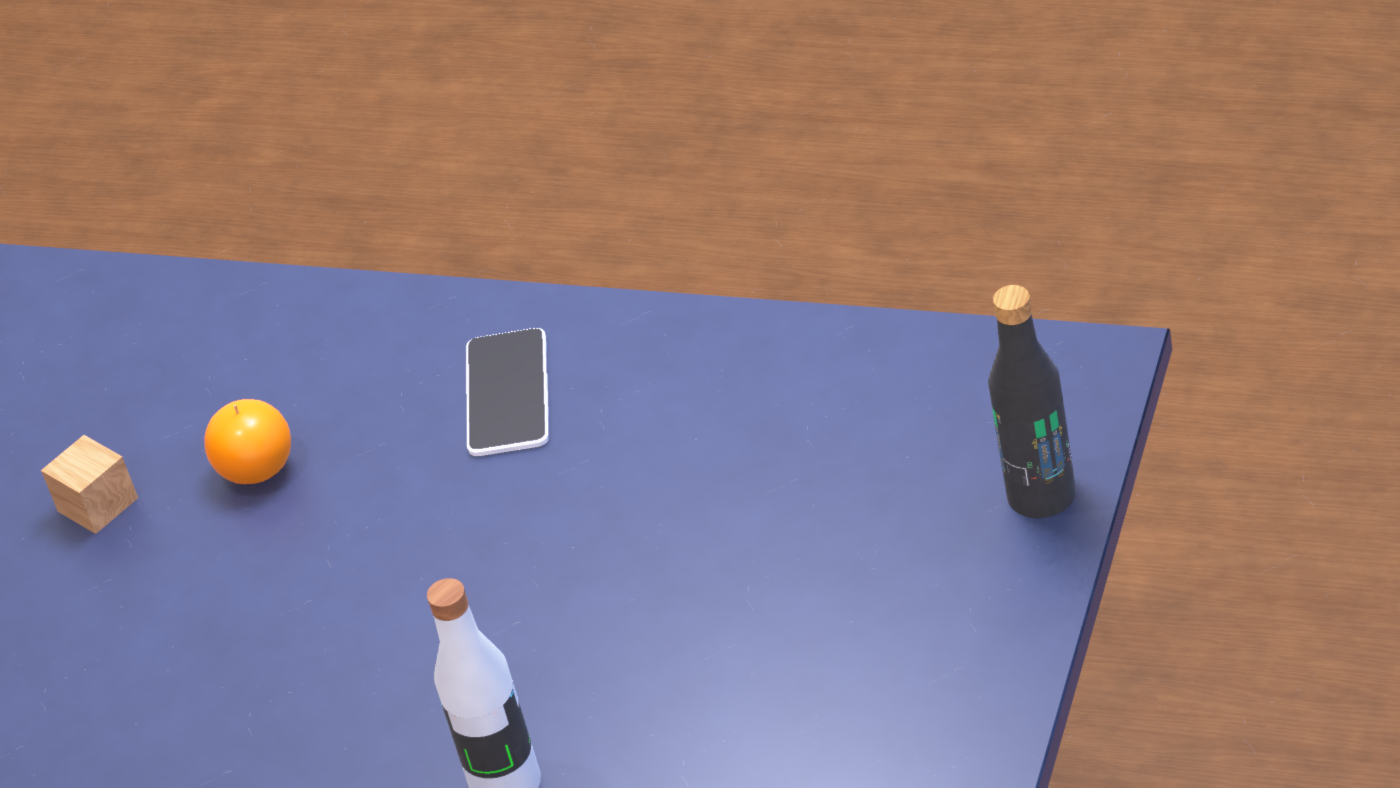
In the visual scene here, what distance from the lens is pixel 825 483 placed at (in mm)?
3321

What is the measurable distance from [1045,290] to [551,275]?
0.616 metres

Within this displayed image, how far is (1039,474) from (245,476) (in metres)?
0.726

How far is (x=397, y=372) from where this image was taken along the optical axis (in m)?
3.522

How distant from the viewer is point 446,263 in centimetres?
469.7

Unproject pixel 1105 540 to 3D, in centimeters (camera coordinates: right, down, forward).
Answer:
(34.4, 12.4, 321.4)

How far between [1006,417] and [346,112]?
195.8cm

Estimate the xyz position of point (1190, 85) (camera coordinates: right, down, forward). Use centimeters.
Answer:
(60.9, -38.3, 470.0)

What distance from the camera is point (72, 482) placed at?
3.409m

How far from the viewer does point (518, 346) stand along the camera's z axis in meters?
3.507

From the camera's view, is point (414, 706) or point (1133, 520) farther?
point (1133, 520)

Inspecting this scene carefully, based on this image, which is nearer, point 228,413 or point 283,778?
point 283,778

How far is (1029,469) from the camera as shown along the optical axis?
320.6cm

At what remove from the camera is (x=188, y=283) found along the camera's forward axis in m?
3.667

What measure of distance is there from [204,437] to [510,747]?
526 mm

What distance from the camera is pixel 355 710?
3221mm

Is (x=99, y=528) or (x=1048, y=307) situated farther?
(x=1048, y=307)

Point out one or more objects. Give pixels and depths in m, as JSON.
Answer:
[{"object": "cube", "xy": [89, 484], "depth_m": 3.403}]
